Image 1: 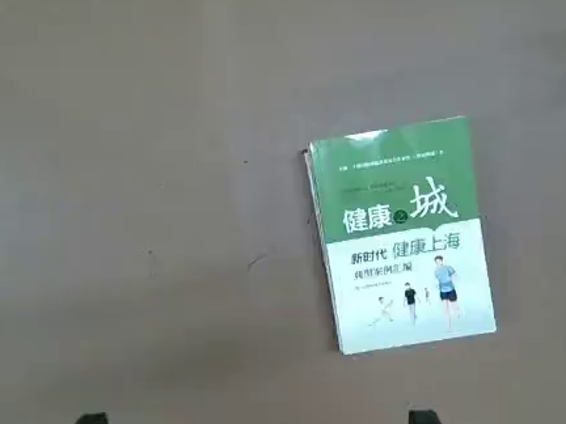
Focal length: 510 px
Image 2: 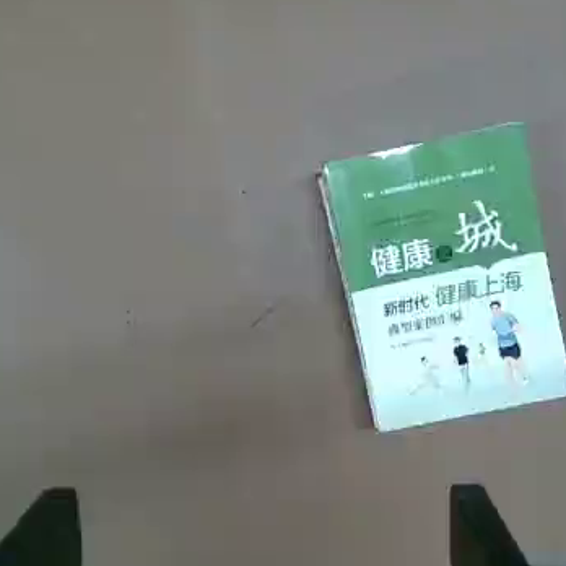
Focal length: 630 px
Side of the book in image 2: right.
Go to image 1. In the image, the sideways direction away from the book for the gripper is left.
